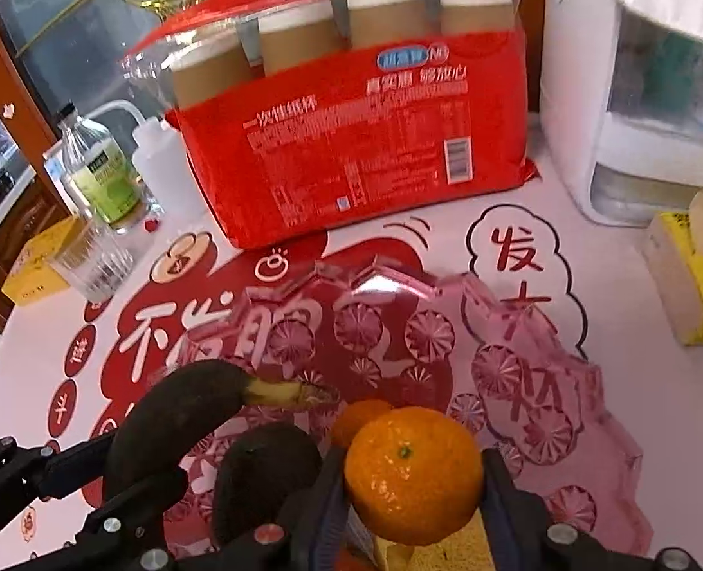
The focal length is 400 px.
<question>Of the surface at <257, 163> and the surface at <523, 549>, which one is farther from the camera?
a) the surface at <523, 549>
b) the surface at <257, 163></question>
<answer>b) the surface at <257, 163></answer>
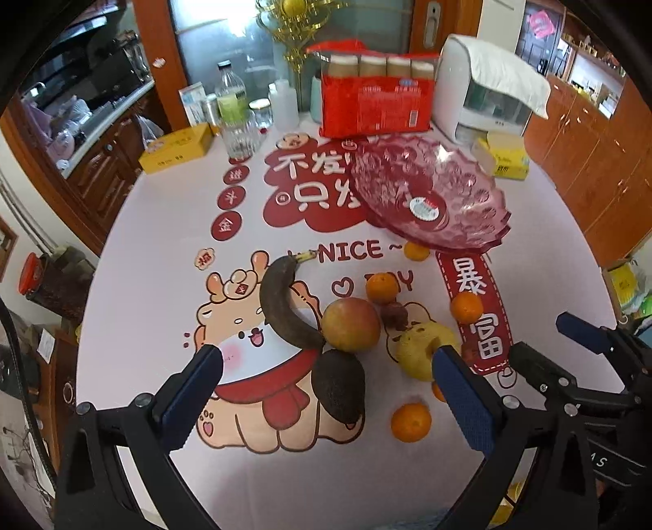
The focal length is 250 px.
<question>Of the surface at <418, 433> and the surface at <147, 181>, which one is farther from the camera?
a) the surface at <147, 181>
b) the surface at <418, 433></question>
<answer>a) the surface at <147, 181></answer>
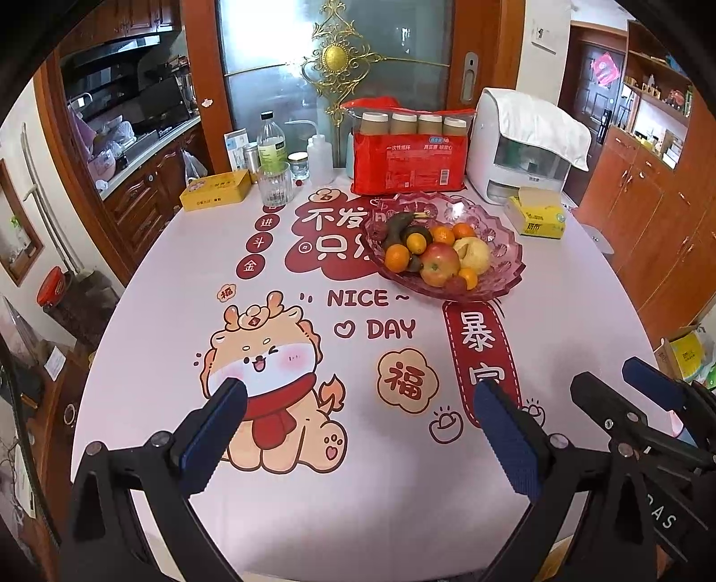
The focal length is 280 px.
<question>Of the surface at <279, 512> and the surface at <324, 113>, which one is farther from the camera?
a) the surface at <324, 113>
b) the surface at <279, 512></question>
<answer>a) the surface at <324, 113></answer>
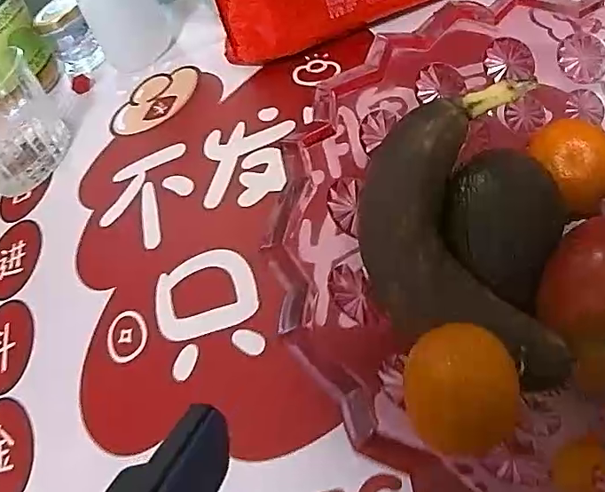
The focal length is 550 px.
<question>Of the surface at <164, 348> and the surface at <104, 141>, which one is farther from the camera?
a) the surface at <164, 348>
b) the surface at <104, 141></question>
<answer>b) the surface at <104, 141></answer>
